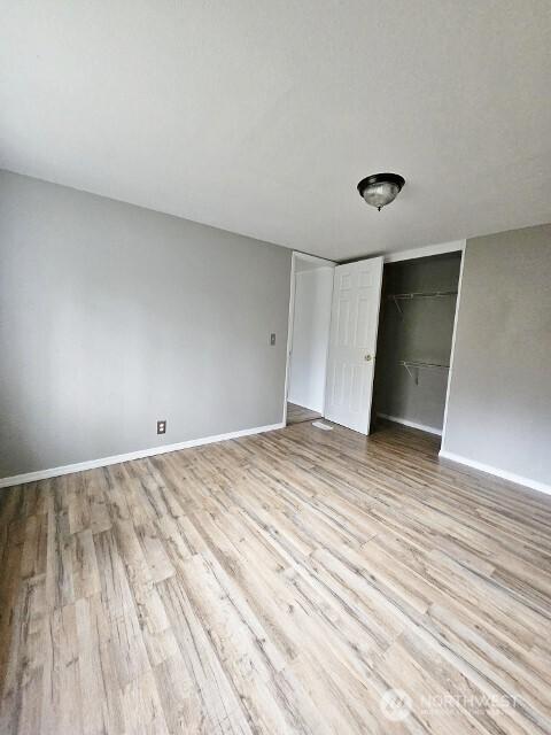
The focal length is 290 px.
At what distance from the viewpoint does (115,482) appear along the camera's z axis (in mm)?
2299

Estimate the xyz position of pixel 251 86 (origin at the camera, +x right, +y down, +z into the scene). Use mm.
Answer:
(-101, -1205, 1260)

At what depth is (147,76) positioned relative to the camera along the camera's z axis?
1233mm

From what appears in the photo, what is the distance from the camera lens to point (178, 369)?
287 cm

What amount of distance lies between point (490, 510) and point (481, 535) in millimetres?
396

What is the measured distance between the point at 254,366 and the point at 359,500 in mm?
1813

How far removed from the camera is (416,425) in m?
4.12

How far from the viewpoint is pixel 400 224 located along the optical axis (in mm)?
2598

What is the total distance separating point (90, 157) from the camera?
6.02 feet

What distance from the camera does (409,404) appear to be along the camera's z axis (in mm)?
4207

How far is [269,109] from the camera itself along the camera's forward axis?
1.38m

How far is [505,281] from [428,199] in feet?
3.90

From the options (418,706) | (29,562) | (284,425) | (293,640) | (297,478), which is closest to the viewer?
(418,706)

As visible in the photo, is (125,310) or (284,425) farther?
(284,425)

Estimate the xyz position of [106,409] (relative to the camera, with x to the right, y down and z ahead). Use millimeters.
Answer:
(-1454, 360, 2520)

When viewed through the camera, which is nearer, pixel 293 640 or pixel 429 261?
pixel 293 640

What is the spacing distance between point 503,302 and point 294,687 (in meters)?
3.09

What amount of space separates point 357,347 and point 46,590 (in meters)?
3.41

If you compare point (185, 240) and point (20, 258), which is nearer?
point (20, 258)

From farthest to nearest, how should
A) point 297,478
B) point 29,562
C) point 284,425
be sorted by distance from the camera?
point 284,425 > point 297,478 > point 29,562

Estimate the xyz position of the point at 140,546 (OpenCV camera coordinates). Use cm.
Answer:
(-76, 101, 165)

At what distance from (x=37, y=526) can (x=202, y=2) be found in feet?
8.45

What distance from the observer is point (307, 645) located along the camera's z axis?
1.16 metres
